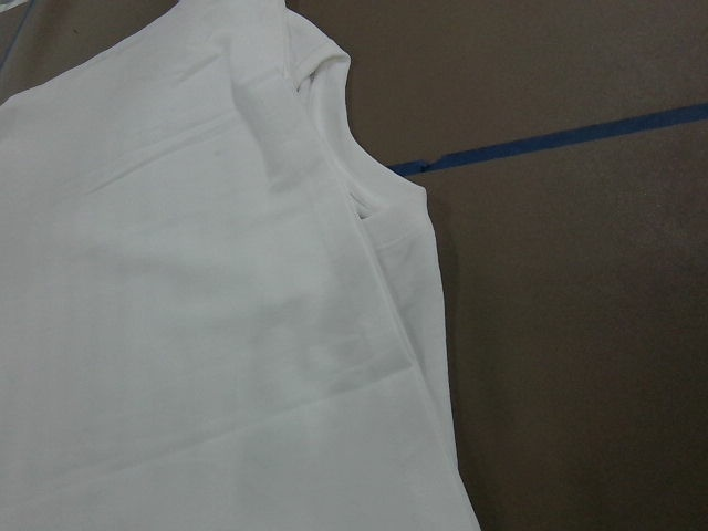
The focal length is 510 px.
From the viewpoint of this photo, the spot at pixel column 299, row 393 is 267 millimetres away.
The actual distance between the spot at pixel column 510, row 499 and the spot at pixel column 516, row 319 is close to 80 millimetres.
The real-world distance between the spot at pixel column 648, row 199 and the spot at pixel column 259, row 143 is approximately 247 millimetres.
